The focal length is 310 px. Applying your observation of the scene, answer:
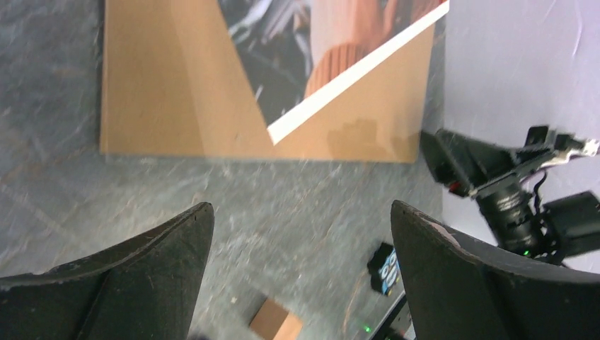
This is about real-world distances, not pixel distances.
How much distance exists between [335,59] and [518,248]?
12.87 inches

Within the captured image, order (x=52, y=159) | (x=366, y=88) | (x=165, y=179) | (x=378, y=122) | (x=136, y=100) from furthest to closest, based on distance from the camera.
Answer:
(x=378, y=122), (x=366, y=88), (x=165, y=179), (x=136, y=100), (x=52, y=159)

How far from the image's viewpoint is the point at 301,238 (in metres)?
0.302

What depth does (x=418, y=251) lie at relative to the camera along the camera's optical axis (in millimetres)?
113

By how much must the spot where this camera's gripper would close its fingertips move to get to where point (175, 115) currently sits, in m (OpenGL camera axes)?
(-0.078, 0.053, -0.039)

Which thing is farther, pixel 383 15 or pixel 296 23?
pixel 383 15

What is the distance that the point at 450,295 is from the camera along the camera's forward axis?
0.291ft

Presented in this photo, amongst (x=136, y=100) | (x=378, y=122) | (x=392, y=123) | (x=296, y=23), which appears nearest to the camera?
(x=136, y=100)

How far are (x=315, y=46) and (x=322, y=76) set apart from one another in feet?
0.089

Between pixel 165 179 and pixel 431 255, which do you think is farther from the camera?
pixel 165 179

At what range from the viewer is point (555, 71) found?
1.468ft

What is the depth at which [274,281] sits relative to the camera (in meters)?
0.283

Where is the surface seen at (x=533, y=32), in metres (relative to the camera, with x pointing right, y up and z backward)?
(0.337, 0.205, -0.447)

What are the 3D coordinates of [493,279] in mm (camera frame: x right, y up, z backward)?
(42, -24, -68)

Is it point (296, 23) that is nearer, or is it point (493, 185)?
point (296, 23)

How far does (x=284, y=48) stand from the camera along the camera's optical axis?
0.795 ft

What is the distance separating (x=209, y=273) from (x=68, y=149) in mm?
125

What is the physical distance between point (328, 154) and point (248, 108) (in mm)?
108

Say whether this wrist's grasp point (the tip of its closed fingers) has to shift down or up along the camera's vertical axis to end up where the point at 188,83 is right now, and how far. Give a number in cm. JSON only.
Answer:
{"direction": "up", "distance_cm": 7.3}

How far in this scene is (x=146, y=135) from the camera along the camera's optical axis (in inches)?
7.01

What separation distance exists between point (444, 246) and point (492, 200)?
348 mm

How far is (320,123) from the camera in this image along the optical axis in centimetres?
28.9

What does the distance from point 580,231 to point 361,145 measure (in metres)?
0.277

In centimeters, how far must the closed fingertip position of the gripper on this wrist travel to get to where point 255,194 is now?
10.7

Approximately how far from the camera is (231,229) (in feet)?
0.779

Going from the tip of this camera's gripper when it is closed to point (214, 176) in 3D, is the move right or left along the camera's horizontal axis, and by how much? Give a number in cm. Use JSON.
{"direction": "left", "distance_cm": 6.2}

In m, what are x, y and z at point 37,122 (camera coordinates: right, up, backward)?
(-0.126, 0.023, -0.143)
